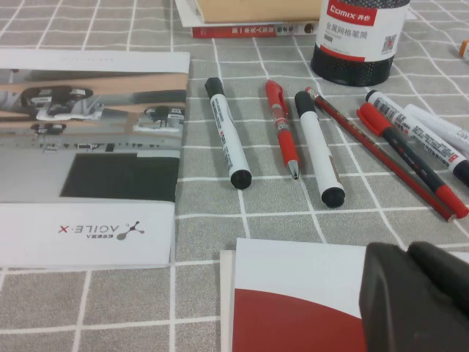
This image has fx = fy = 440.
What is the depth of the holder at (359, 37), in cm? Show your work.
Real span ≈ 7.6 cm
Opposite edges: (317, 31), (396, 46)
Apparent span = √((396 − 317)² + (46 − 31)²) = 80 px
Distance from the camera = focal length × real span / apparent span = 440 × 7.6 / 80 = 41.8 cm
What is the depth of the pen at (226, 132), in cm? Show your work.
Real span ≈ 1.4 cm
Opposite edges: (219, 135), (236, 130)
Apparent span = √((236 − 219)² + (135 − 130)²) = 18 px
Distance from the camera = focal length × real span / apparent span = 440 × 1.4 / 18 = 34.2 cm
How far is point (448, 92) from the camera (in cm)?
44.0
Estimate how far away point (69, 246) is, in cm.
27.1
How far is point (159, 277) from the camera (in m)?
0.26
